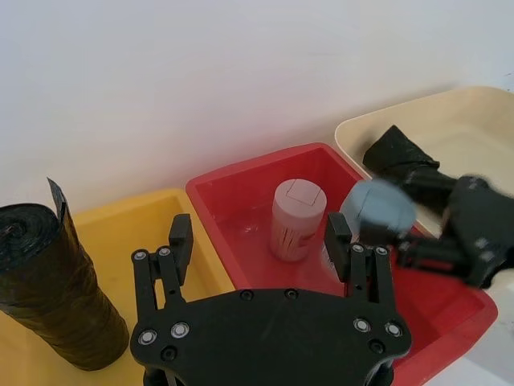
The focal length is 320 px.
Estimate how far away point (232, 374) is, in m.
0.089
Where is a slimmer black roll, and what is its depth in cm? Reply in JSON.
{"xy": [48, 289], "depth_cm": 16.4}
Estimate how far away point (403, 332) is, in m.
0.102
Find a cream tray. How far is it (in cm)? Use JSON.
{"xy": [475, 121], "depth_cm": 58.1}
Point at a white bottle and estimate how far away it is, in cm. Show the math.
Location: (295, 219)
Edges: (271, 214), (319, 226)
Span in pixels = sqrt((319 - 271)^2 + (226 - 214)^2) = 49 px
Real span ≈ 4.8 cm
Distance = focal length * real span / span in pixels = 320 * 4.8 / 49 = 31.3 cm
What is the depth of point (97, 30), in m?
0.226
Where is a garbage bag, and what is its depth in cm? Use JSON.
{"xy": [398, 157], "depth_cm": 44.4}
